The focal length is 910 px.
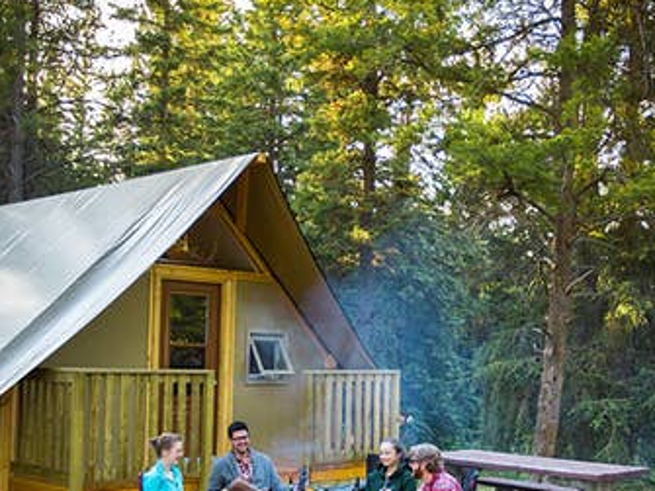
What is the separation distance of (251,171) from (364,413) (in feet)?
9.41

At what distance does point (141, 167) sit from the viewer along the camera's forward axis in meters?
19.4

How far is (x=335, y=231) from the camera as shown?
50.1 ft

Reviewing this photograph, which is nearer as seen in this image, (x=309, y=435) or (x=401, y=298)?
(x=309, y=435)

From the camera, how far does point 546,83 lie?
481 inches

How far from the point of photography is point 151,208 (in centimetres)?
936

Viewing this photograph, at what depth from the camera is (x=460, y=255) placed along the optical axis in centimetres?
1629

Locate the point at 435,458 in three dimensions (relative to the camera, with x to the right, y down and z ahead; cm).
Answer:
(79, 156, 651)

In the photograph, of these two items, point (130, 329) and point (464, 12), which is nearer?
point (130, 329)

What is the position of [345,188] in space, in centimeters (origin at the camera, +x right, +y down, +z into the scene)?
(32, -92, 1514)

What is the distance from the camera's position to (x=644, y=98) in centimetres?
1175

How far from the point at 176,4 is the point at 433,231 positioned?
788 cm

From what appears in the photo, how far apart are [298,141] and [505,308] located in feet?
16.1

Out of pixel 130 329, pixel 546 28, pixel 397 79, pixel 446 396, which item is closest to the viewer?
pixel 130 329

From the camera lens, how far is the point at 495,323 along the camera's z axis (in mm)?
16978

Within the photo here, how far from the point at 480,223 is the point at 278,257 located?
3.38 metres

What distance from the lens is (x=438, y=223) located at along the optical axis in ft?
51.8

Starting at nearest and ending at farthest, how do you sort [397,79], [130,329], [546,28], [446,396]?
1. [130,329]
2. [546,28]
3. [397,79]
4. [446,396]

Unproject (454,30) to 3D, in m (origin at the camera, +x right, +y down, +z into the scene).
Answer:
(1.67, -2.78, 11.97)

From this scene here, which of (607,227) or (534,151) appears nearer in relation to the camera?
(534,151)

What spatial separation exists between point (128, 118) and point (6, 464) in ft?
35.3

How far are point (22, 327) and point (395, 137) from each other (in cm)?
526

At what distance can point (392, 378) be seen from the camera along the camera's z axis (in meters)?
9.99
